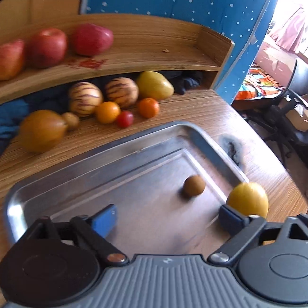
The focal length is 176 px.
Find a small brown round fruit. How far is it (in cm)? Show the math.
Location: (193, 185)
Endpoints: (184, 193), (203, 179)
Span in pixels = √((203 - 184)² + (193 - 179)²) = 24 px
Real span ≈ 2.9 cm
Depth = focal length × real span / span in pixels = 176 × 2.9 / 24 = 21.3 cm
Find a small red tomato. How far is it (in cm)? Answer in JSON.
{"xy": [125, 119], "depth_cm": 24.7}
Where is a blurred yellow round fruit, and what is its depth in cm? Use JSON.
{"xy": [248, 200], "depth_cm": 18.5}
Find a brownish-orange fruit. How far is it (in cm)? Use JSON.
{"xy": [41, 130], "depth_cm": 16.9}
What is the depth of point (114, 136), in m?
0.244
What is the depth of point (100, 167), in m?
0.208
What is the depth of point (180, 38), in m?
0.340
